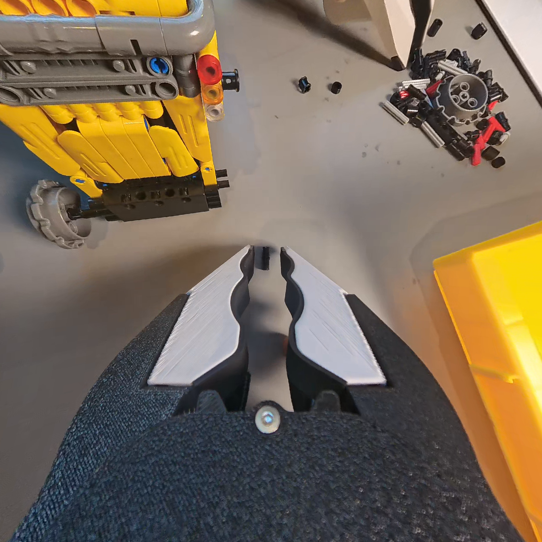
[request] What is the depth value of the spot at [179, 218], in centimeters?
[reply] 16
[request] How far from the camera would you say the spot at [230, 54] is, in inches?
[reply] 7
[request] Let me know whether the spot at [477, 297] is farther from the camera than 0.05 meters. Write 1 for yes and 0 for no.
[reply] 1
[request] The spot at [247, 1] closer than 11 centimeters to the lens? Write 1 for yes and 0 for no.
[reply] 0
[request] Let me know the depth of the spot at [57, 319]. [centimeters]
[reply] 15
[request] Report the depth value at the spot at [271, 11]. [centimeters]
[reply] 19
